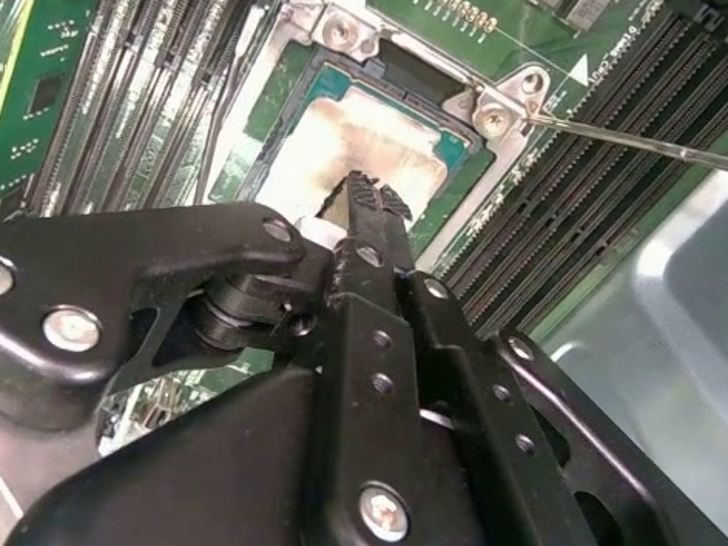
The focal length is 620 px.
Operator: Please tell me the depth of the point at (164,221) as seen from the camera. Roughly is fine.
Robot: 10 centimeters
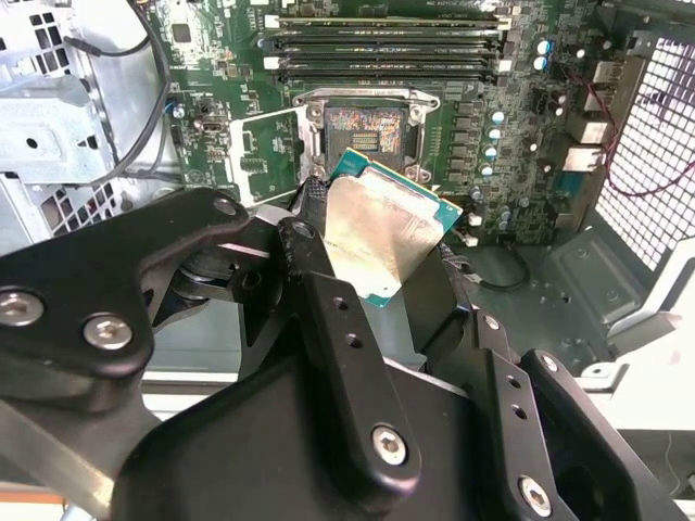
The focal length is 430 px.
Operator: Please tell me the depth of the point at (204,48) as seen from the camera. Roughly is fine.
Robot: 28 centimeters
